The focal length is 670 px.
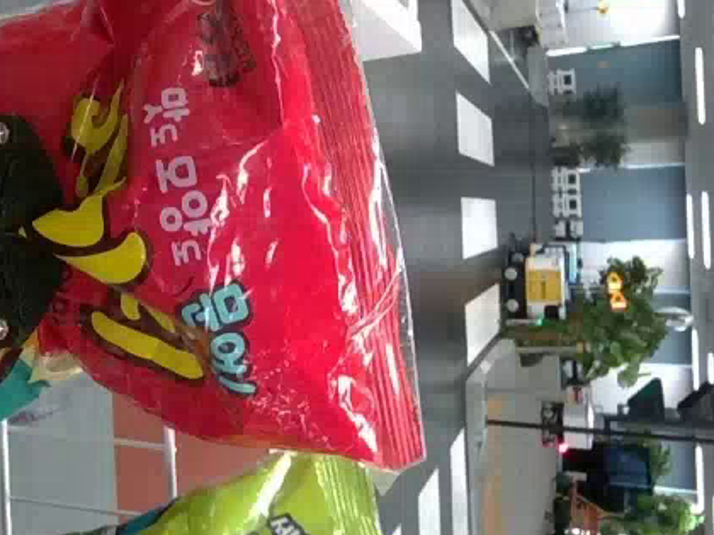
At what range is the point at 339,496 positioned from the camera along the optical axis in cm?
21.9

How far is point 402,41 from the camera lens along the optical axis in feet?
6.94

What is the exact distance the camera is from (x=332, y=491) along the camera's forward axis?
8.57 inches

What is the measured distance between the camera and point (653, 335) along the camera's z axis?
5967 millimetres

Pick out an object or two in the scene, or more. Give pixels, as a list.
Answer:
- red snack bag [293, 187]

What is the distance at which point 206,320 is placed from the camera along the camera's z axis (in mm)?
135

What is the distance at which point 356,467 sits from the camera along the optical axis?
22.4cm
